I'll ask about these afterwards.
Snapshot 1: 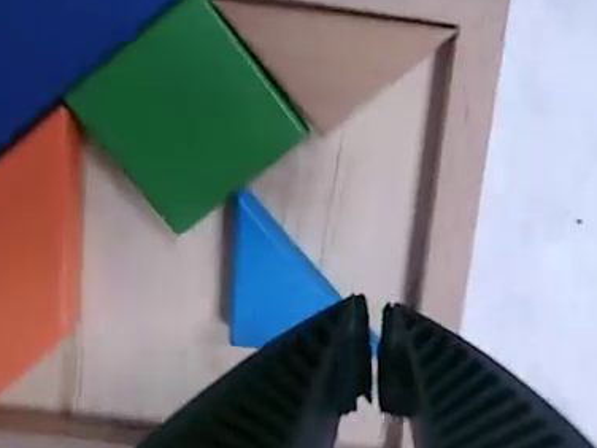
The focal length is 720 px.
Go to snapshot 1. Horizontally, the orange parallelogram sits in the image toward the left.
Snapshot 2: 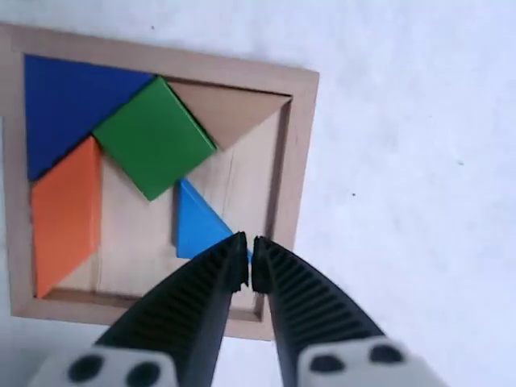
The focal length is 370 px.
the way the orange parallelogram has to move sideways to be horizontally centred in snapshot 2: right.
